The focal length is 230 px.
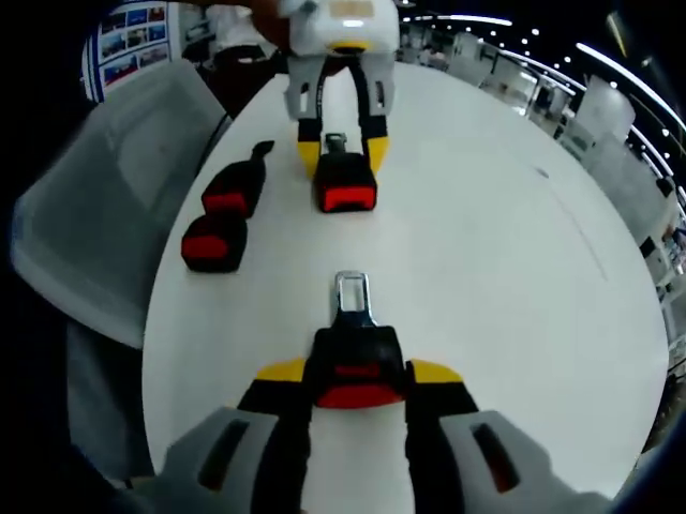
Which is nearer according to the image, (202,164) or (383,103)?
(383,103)

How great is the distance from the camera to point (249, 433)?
0.162ft

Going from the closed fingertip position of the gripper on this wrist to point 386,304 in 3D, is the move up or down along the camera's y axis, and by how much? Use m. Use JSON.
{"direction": "up", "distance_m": 0.033}

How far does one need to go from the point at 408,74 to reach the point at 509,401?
1196 millimetres

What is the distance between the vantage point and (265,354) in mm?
131

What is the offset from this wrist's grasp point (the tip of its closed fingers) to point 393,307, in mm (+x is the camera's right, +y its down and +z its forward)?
(26, -31, 29)

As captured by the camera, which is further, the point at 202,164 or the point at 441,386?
the point at 202,164

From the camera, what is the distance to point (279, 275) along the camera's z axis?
0.163 meters

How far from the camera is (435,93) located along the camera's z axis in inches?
21.80

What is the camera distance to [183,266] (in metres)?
0.163

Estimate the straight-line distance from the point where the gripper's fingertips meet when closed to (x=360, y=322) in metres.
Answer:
0.027

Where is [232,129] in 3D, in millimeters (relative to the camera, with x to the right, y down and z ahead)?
(-217, -246, 322)

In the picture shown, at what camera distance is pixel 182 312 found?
0.140 m

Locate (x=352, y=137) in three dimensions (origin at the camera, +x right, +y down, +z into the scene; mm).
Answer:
(3, -180, 291)

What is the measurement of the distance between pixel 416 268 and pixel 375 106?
5.73 inches

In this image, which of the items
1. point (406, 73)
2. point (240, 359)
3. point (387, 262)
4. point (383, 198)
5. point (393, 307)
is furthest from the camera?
point (406, 73)

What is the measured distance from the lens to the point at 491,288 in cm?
16.6

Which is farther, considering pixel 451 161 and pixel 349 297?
pixel 451 161

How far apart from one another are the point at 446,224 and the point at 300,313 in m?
0.154

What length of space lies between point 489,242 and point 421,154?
0.514 feet

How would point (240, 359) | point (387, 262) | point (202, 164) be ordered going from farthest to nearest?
point (202, 164)
point (387, 262)
point (240, 359)

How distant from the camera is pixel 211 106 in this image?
299mm

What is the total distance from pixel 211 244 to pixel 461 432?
6.97 inches

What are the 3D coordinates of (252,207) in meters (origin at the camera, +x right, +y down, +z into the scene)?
(-0.088, -0.050, 0.188)

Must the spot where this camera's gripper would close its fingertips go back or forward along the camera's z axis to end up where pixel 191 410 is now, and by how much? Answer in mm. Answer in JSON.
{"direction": "back", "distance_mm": 25}

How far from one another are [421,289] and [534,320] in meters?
0.117

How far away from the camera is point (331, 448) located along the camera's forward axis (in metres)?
0.101
